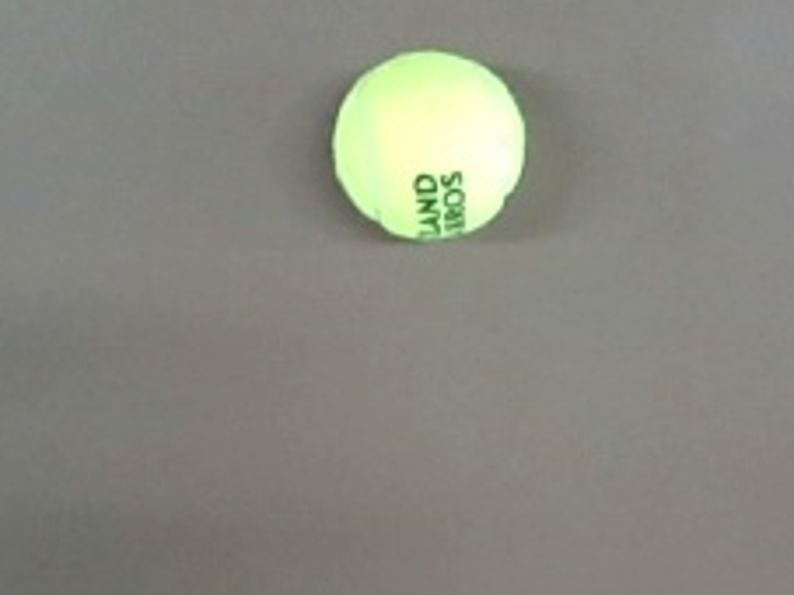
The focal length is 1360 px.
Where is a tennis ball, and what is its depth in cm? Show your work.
Pixel: (431, 138)
Edge pixels: (334, 147), (522, 147)
Apparent size = 522 − 334 = 188 px
True size ≈ 6.7 cm
Distance = focal length × true size / apparent size = 1360 × 6.7 / 188 = 48.5 cm
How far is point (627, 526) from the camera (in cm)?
55.9
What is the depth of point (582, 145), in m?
0.528
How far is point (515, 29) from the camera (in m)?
0.519
